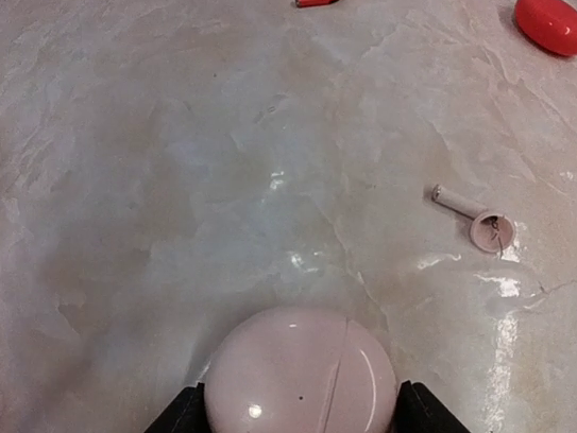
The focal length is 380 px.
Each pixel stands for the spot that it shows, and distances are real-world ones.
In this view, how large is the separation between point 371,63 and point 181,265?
11.7cm

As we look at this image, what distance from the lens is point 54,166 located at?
0.139 m

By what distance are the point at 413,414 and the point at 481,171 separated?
93mm

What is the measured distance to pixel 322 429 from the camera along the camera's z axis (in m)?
0.076

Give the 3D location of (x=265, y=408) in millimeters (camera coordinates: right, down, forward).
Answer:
(-6, 44, 78)

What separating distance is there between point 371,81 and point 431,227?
70 millimetres

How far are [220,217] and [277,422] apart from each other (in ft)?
0.230

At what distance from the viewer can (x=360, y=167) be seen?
0.431 ft

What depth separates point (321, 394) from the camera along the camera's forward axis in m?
0.080

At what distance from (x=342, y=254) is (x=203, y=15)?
0.483 feet

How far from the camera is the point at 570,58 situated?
6.34 inches

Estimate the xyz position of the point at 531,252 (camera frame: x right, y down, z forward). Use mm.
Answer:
(87, 13, 114)

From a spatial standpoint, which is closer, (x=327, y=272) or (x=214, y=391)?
(x=214, y=391)

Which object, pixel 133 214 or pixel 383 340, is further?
pixel 133 214

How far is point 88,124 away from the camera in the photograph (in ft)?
0.484

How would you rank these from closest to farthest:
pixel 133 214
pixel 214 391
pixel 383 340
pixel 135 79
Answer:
pixel 214 391
pixel 383 340
pixel 133 214
pixel 135 79

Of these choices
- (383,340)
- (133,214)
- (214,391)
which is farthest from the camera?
(133,214)

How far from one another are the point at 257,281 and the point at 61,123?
12.0 cm

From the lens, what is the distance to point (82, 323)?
0.361 feet

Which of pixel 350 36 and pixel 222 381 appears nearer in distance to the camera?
pixel 222 381

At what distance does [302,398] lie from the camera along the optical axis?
7.9 cm

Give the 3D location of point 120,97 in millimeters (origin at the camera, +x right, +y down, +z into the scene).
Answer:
(-76, -54, 153)

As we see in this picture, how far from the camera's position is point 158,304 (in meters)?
0.113
